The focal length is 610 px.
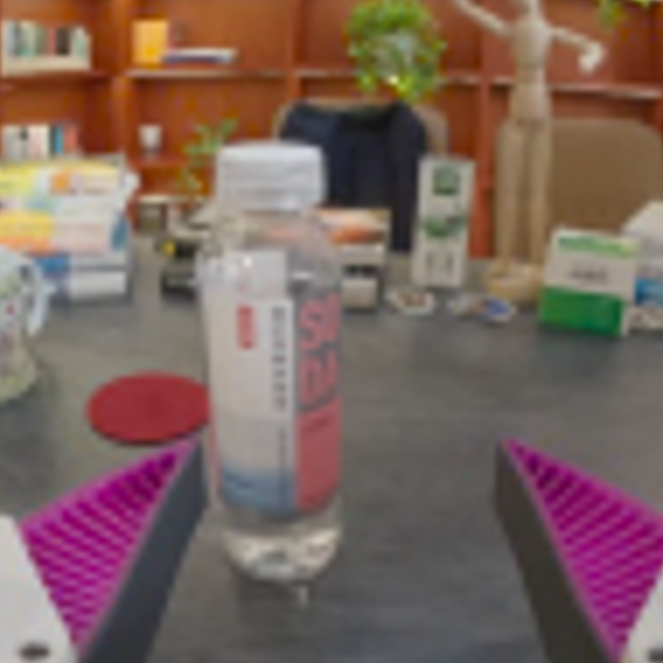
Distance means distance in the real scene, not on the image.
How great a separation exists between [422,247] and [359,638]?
0.45 metres

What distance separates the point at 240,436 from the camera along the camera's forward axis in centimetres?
24.0

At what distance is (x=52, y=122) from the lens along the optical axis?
2.33 metres

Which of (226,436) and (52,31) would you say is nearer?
(226,436)

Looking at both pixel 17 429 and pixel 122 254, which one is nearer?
pixel 17 429

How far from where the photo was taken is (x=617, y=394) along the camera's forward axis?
436mm

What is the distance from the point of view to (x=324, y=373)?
0.776 feet

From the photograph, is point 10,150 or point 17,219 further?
point 10,150

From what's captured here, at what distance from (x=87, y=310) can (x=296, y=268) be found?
0.41 m

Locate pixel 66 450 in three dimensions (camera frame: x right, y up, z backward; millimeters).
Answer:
(-168, -82, -361)

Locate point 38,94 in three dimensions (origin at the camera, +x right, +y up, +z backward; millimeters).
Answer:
(-1234, 926, -2182)

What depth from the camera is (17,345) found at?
0.40 m

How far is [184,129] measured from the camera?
8.919ft

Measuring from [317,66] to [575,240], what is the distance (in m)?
2.21

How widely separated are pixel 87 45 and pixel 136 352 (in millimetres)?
2476

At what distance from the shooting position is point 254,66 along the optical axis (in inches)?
99.80

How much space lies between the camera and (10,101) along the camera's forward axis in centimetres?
200.8

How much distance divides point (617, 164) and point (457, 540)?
1113mm

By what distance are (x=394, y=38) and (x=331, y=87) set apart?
1.321 feet

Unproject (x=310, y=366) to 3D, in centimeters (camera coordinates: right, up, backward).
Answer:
(-0.8, -1.4, -23.1)

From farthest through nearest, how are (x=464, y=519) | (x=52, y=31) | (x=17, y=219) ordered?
(x=52, y=31) > (x=17, y=219) > (x=464, y=519)

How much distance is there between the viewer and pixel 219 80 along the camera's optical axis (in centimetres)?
259.8

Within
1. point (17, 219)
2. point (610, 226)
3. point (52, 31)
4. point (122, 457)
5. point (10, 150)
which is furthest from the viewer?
point (52, 31)
